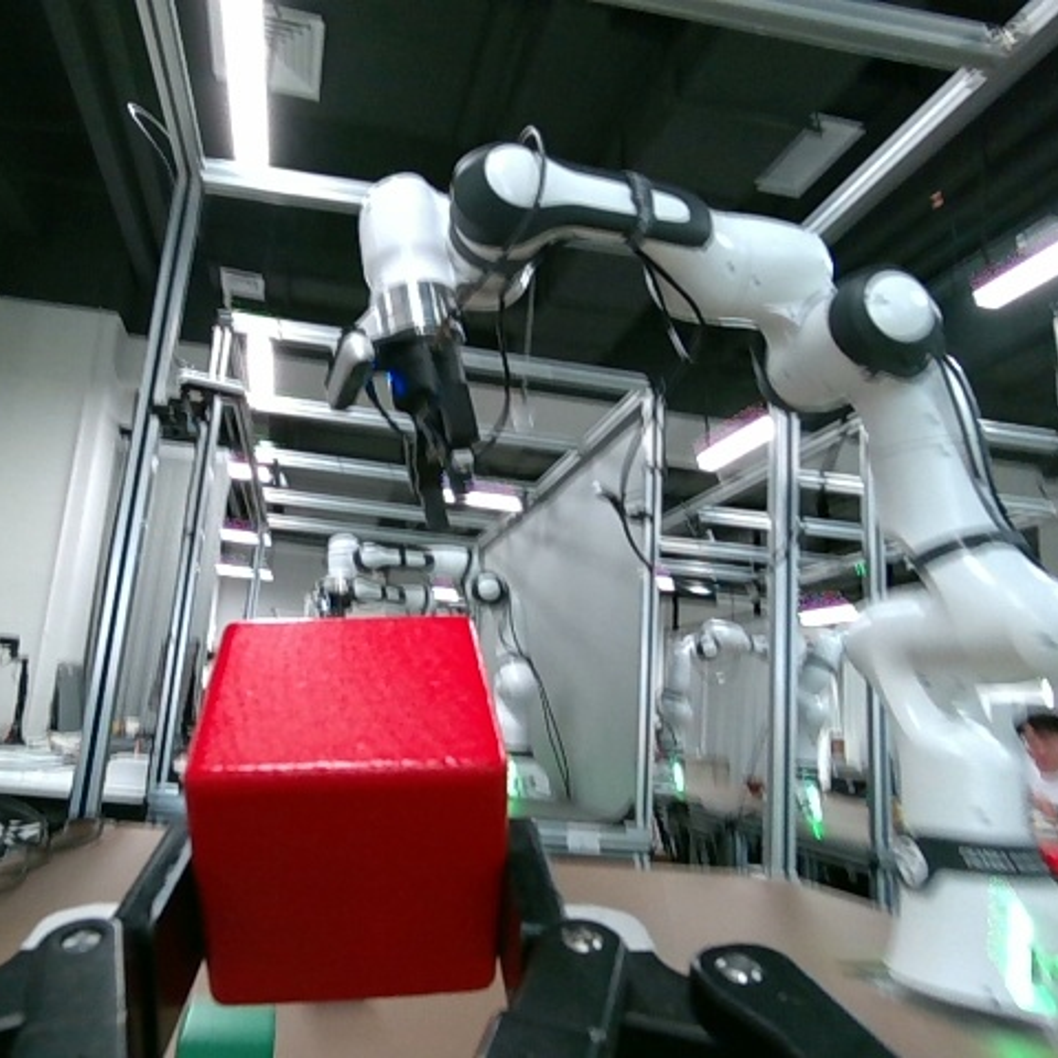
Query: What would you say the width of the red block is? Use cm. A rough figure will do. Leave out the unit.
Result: 5
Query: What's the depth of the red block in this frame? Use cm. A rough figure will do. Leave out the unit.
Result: 13
